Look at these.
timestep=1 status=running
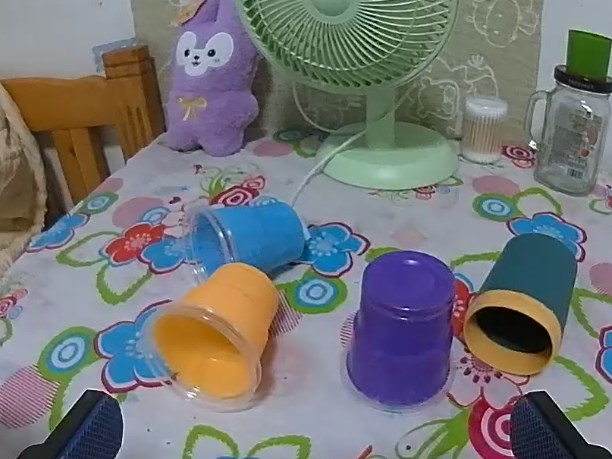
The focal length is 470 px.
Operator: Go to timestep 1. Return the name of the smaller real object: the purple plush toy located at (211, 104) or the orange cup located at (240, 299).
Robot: The orange cup
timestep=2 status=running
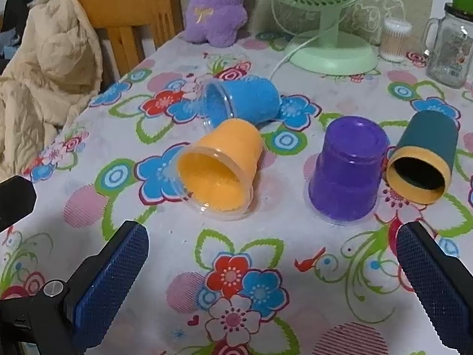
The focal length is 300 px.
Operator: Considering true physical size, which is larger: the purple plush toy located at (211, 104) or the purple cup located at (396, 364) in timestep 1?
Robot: The purple plush toy
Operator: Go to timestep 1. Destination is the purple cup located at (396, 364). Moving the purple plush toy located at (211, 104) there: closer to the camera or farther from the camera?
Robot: Closer
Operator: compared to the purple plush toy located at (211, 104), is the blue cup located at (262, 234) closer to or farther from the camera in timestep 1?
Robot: Closer
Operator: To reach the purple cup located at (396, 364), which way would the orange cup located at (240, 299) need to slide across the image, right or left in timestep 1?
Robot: Right
